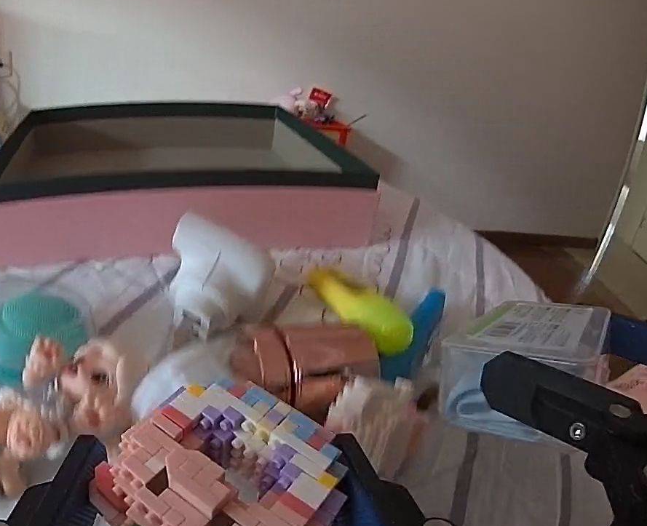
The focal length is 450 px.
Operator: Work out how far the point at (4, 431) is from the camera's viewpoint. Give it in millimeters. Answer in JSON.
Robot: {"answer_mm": 115}
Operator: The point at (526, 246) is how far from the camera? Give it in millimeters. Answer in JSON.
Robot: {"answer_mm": 2580}
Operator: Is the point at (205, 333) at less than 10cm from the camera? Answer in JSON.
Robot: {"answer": false}
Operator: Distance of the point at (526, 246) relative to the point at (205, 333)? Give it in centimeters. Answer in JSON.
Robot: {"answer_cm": 271.3}
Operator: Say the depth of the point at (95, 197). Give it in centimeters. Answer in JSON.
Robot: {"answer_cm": 24.4}
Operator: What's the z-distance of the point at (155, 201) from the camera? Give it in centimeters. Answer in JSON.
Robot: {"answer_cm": 26.1}
